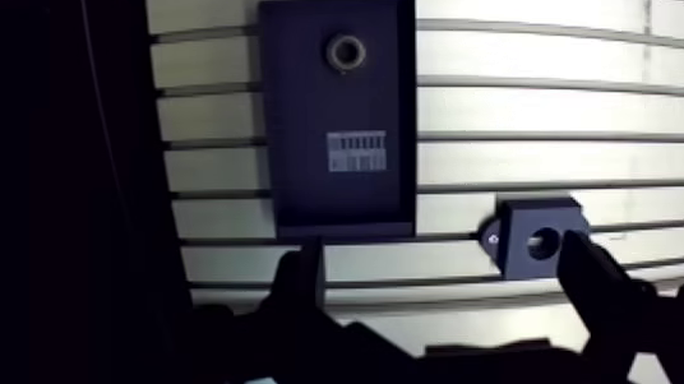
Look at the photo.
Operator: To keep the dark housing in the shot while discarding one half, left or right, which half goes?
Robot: left
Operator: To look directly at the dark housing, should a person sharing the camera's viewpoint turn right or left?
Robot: right
